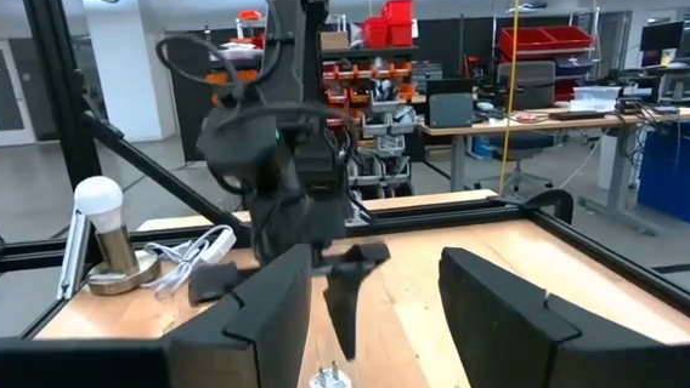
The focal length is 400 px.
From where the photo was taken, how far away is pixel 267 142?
0.31 metres

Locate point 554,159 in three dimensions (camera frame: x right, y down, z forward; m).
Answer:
(2.216, -0.366, 4.179)

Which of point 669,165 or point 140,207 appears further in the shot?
point 140,207

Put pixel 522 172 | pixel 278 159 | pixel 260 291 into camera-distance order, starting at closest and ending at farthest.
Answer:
pixel 260 291
pixel 278 159
pixel 522 172

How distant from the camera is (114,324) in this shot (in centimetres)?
45.8

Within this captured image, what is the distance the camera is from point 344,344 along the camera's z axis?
0.34 m

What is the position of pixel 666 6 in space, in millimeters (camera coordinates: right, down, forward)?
(4069, -2378, 5010)

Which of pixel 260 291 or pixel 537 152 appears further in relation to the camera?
pixel 537 152

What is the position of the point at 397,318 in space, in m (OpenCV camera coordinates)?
(0.060, 0.141, 0.447)

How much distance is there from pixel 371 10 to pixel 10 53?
4270mm

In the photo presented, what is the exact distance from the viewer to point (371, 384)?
1.160ft

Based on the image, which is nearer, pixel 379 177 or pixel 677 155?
pixel 379 177

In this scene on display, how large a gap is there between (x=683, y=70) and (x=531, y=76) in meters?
2.85

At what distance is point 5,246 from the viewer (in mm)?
638

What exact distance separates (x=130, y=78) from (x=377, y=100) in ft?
12.99

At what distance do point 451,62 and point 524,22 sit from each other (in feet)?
3.63

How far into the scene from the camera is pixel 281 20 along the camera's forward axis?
42.9cm

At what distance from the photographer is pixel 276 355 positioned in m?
0.07

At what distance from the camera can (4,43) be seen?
4417 millimetres

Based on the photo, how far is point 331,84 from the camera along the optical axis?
2224 millimetres

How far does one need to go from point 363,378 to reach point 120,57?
5.51 meters

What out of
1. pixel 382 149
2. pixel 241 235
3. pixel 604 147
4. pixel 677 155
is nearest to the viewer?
pixel 241 235

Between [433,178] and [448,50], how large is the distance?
2.07 meters
